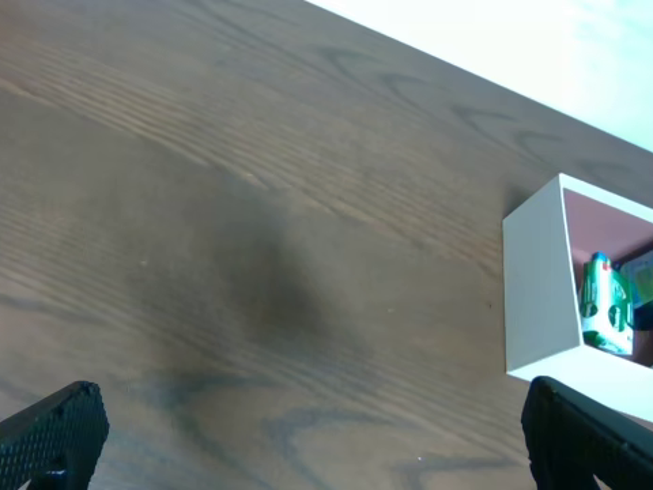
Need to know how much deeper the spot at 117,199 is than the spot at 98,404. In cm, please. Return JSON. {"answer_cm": 29.5}
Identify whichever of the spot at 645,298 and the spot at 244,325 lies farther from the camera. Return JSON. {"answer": "spot at 645,298"}
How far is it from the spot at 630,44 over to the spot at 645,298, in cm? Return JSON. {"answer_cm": 33.5}
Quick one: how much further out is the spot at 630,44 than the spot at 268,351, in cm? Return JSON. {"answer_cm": 21.4}
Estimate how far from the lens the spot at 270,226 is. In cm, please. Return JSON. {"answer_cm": 42.3}
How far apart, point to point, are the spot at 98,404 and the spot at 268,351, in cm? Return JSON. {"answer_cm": 28.0}
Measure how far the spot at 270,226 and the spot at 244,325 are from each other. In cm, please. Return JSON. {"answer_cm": 10.2}
